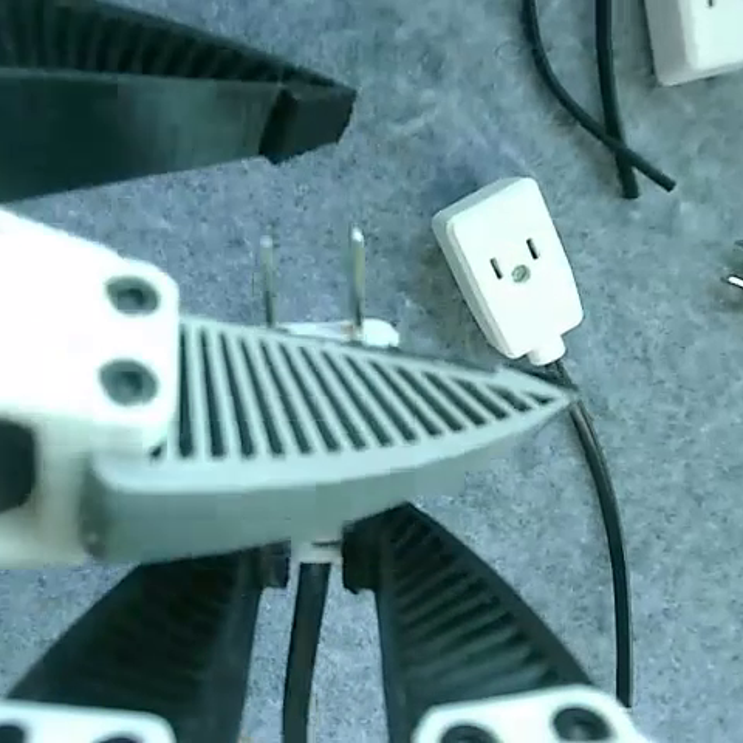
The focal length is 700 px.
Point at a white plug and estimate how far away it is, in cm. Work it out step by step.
Position in the image: (497, 236)
Endpoints: (478, 192), (554, 359)
Size in the image = √((554 - 478)² + (359 - 192)²) = 183 px
Real size ≈ 5.6 cm
Distance from the camera = focal length × real size / size in the image = 700 × 5.6 / 183 = 21.4 cm
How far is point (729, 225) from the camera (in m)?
0.225
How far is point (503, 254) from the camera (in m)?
0.199
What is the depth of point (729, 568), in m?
0.244
